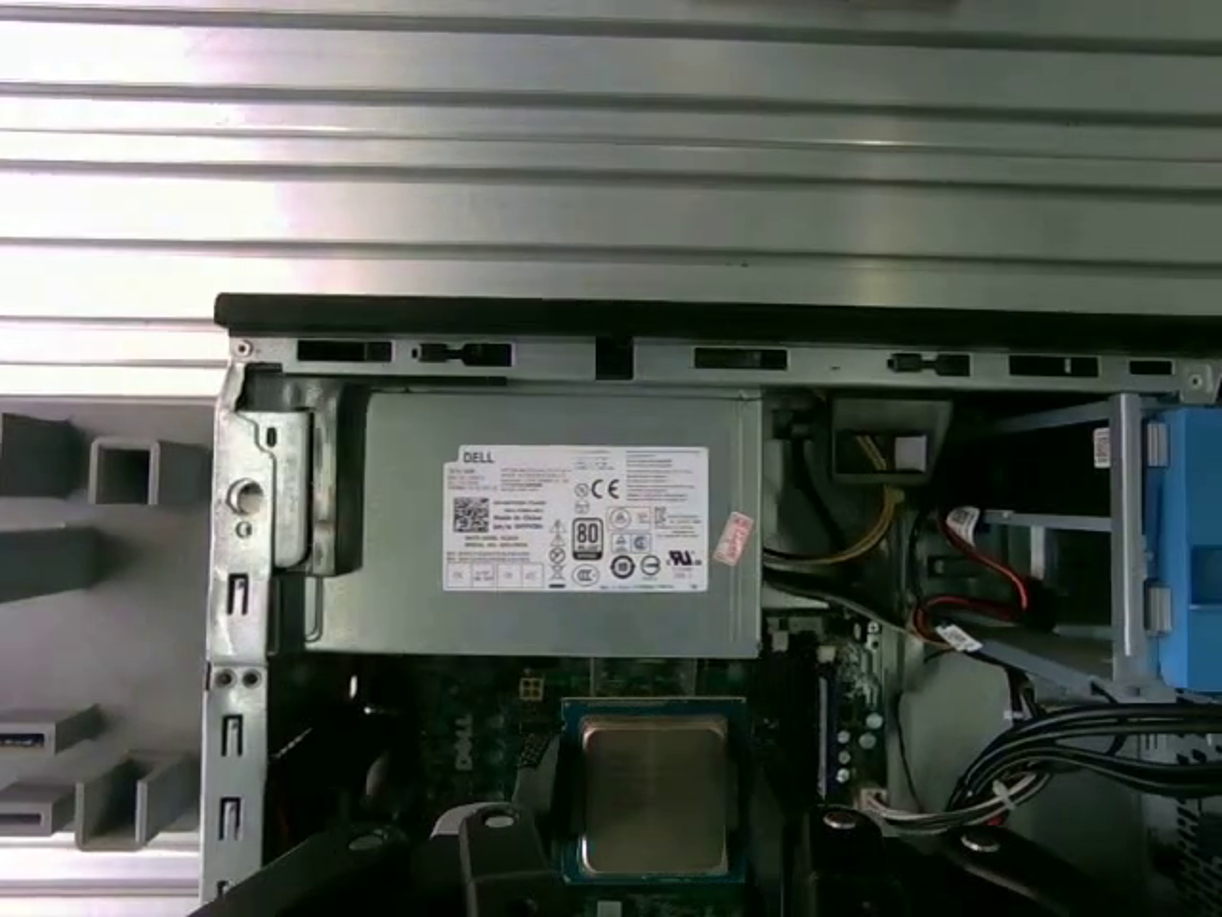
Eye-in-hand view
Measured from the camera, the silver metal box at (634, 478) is 22.3 cm away.
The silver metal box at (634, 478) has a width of 10.6 cm.
